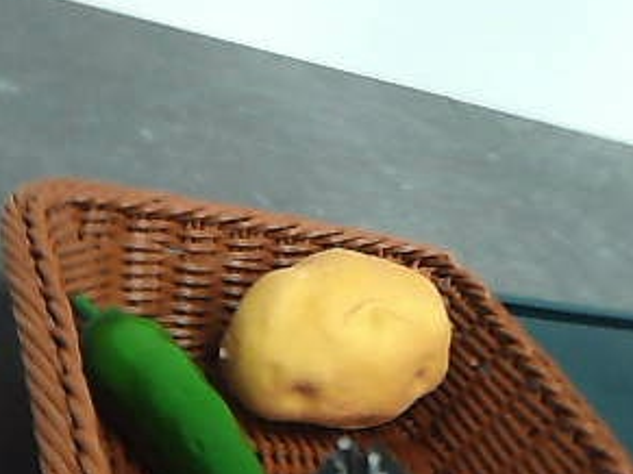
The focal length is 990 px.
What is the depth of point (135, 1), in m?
0.762
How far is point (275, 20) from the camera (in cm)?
81.3
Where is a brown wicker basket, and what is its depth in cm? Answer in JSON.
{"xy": [514, 453], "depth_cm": 35.6}
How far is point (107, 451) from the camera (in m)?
0.312
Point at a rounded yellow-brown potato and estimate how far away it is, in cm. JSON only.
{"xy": [336, 342], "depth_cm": 33.0}
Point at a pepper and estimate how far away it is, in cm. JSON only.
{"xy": [196, 451], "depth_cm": 29.1}
